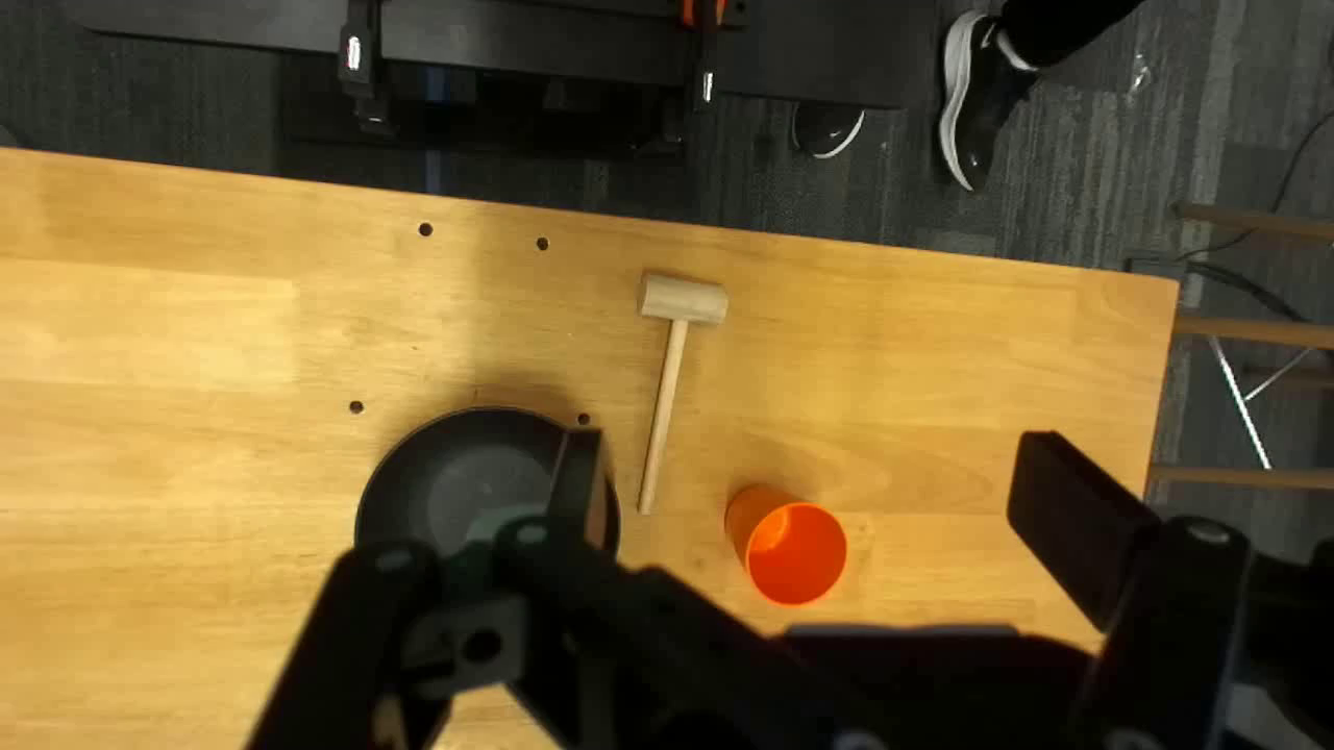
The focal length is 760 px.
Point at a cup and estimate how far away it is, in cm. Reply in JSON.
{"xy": [785, 532], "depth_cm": 62.1}
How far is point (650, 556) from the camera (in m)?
0.599
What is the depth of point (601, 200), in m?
1.349
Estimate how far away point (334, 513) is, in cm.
54.4
